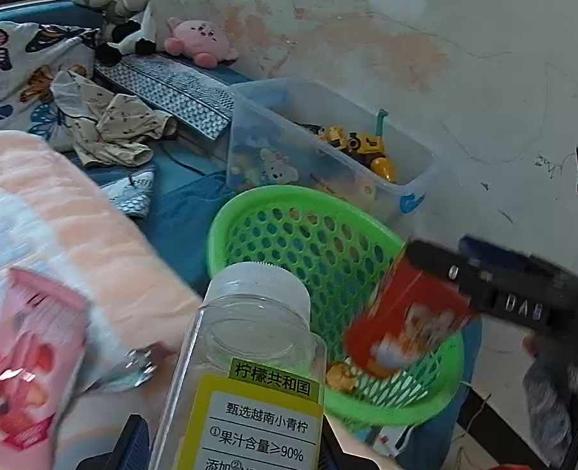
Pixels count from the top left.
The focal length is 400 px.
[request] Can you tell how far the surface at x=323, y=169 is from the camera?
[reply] 77.2cm
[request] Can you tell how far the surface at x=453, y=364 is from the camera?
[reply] 34.0cm
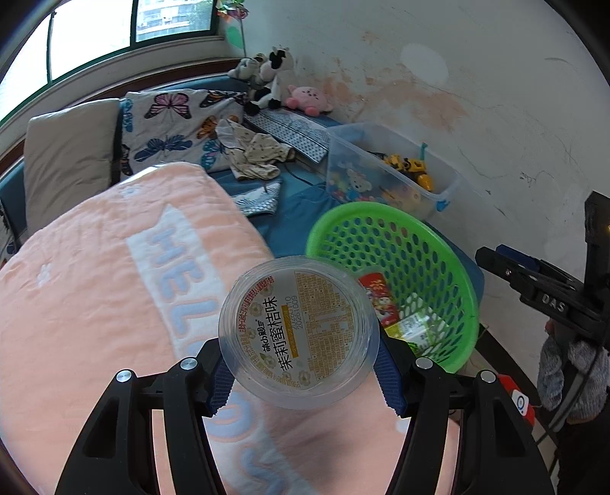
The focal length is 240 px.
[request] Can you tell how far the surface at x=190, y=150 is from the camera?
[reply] 81.2cm
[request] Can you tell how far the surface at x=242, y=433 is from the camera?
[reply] 15.6cm
